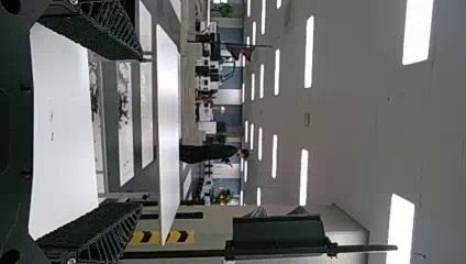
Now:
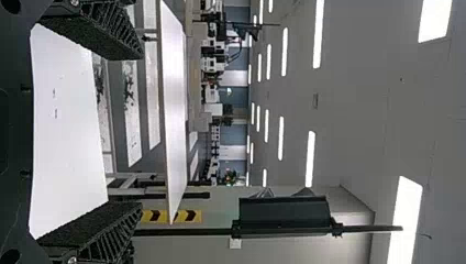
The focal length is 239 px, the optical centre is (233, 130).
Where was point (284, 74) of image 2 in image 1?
[276, 93]
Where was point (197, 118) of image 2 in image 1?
[191, 136]
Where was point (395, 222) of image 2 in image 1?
[389, 242]
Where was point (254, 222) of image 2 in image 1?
[248, 243]
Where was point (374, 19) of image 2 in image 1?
[361, 42]
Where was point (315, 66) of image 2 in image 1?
[307, 86]
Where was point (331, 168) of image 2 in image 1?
[325, 187]
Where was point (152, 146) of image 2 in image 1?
[144, 165]
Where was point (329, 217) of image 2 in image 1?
[323, 236]
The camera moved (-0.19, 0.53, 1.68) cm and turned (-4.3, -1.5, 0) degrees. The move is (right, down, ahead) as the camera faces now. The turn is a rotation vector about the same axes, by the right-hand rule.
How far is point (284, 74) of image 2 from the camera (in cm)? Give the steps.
Match in image 1: (276, 93)
Lens distortion: small
Corrected for the turn = (276, 93) rotated by (4.3, 1.5, 0) degrees = (283, 74)
Shift in x = 283 - 284 = -1 px, too small to triangulate
Depth: about 671.8 cm
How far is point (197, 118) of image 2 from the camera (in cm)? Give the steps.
Match in image 1: (191, 136)
Lens distortion: small
Corrected for the turn = (191, 136) rotated by (4.3, 1.5, 0) degrees = (197, 118)
Shift in x = 197 - 197 = 0 px, too small to triangulate
Depth: about 722.7 cm
